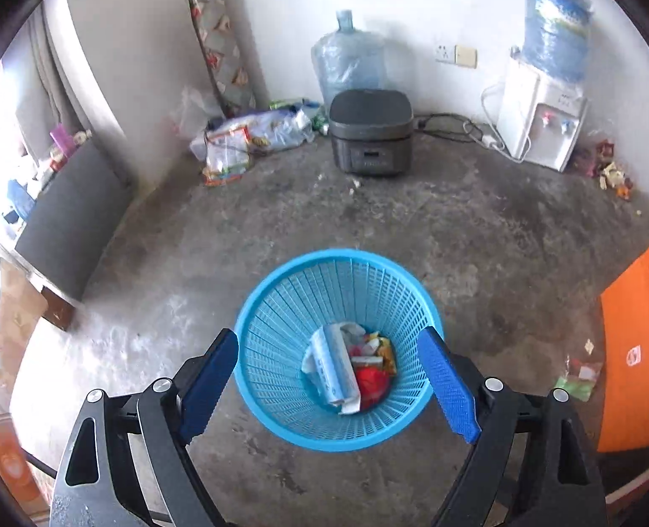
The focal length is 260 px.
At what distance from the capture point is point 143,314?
1.782 feet

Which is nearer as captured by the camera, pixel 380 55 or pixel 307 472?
pixel 307 472

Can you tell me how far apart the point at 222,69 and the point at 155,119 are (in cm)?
39.8

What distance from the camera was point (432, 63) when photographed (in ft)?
2.51

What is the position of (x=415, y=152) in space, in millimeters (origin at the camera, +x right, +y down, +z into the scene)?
(281, -345, 716)

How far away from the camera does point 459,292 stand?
43.7 cm

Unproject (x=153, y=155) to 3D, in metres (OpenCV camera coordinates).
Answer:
(-0.824, -0.520, 0.970)

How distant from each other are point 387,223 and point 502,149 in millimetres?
574

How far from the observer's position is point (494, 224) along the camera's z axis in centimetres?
50.8

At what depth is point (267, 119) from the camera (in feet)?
2.94

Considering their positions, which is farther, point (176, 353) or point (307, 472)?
point (176, 353)

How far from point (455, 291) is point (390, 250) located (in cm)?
15.8

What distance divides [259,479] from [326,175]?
2.430 ft

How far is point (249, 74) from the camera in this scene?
1.05 m

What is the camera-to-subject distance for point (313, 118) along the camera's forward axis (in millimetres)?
913

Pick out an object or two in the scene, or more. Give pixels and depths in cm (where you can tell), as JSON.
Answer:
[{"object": "blue mesh basket", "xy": [272, 409]}, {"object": "large water jug", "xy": [348, 59]}, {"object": "white-blue wrapper", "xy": [335, 367]}, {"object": "water dispenser", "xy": [542, 114]}, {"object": "dark rice cooker", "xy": [371, 131], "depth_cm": 65.0}]

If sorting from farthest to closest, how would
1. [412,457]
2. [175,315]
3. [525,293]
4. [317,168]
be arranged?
[317,168] → [175,315] → [525,293] → [412,457]

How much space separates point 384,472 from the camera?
0.981ft
